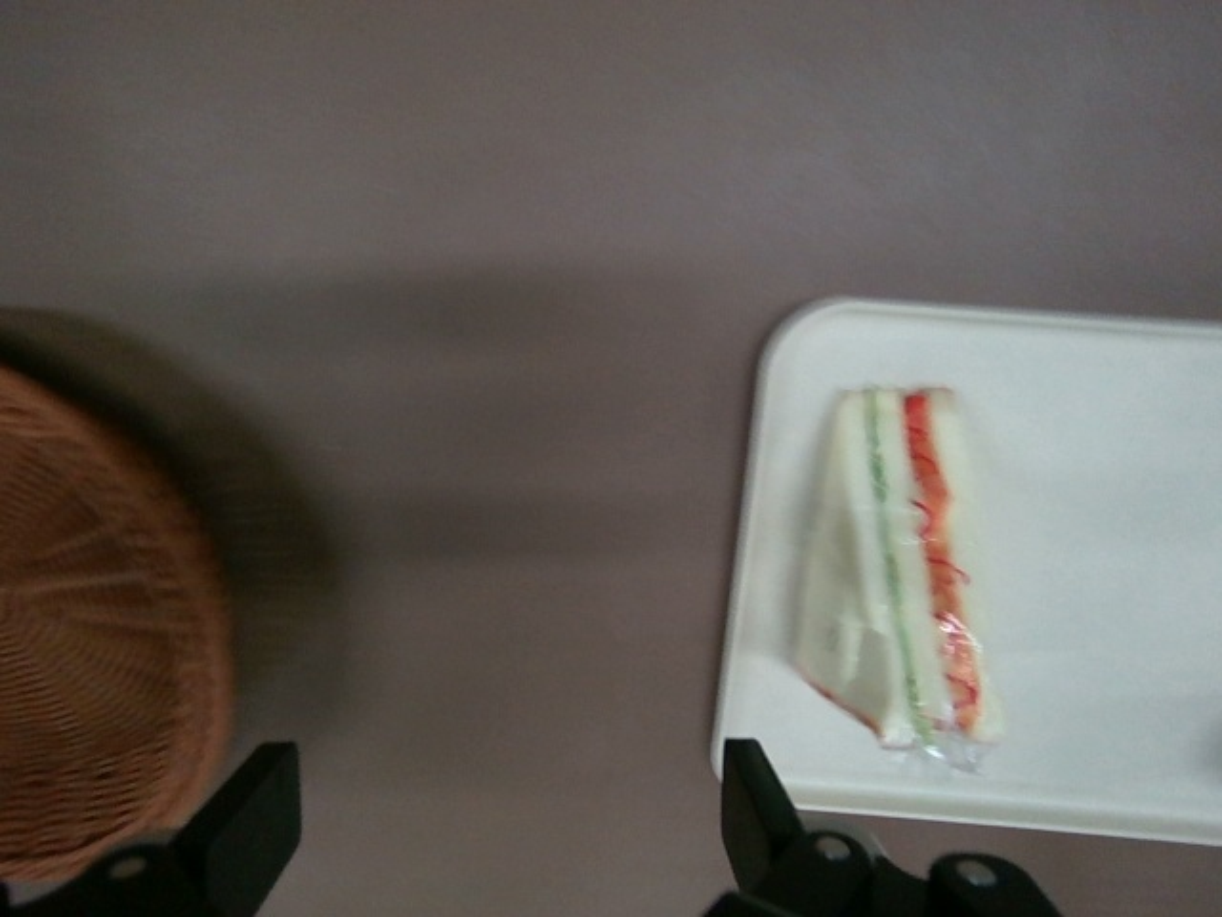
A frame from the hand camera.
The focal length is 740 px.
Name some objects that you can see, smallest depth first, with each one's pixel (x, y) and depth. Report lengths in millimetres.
- wrapped sandwich: [888, 631]; 315 mm
- white tray: [1098, 442]; 328 mm
- brown wicker basket: [117, 692]; 379 mm

